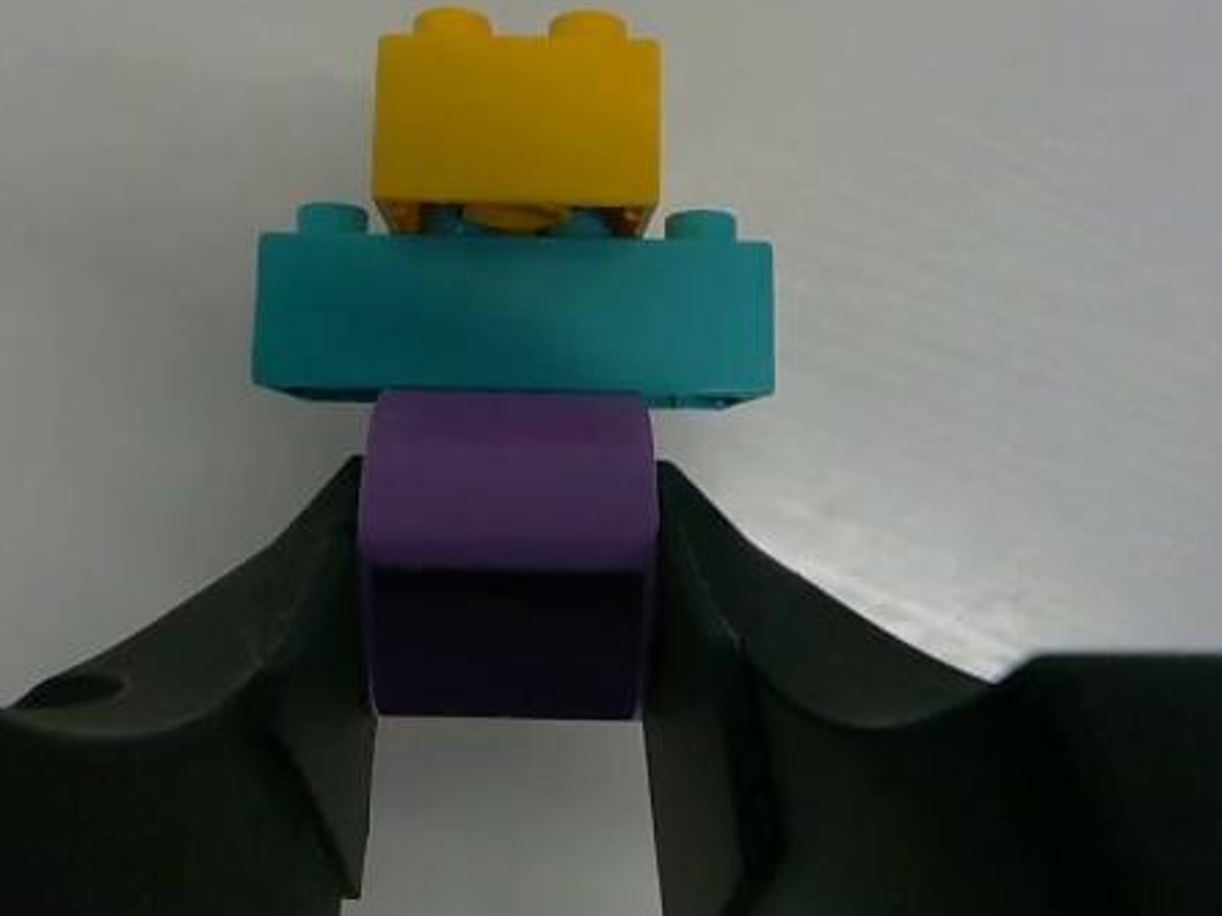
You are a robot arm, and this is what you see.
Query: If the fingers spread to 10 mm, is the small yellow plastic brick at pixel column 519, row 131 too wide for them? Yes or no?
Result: Yes
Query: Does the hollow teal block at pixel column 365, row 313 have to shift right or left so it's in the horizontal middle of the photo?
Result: Right
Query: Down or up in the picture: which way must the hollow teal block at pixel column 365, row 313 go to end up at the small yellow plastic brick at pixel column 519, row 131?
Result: Up
